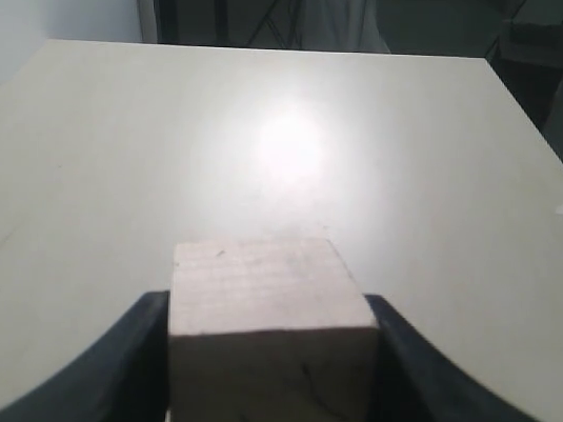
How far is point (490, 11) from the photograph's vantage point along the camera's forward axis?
2.12 metres

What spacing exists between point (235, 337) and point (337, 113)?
0.59 m

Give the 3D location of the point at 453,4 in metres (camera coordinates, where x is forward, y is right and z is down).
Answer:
(2.122, 0.696, -0.839)

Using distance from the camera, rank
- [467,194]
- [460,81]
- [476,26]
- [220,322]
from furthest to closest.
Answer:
[476,26] → [460,81] → [467,194] → [220,322]

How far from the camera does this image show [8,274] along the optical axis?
0.42 m

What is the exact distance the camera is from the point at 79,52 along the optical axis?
78.0 cm

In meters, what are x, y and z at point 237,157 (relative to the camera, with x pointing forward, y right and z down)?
(0.572, -0.049, -0.060)

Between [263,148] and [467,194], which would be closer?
[467,194]

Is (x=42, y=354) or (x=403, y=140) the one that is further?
(x=403, y=140)

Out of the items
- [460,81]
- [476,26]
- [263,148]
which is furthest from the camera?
[476,26]

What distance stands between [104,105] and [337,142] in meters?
0.30

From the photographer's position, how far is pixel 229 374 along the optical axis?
0.10 m

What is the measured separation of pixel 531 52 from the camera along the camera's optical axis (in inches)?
77.20

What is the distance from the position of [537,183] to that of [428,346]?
1.733ft

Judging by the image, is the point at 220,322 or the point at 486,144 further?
the point at 486,144

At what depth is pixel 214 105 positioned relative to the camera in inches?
26.16

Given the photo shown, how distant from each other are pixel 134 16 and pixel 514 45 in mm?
1463

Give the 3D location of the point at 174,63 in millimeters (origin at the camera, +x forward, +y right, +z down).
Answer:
(763, -160, -220)

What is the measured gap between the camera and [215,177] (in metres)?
0.54

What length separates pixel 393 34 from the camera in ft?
7.36

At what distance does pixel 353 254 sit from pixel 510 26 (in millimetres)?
2058

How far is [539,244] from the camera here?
1.583 feet

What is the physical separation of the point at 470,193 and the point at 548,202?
0.07 metres
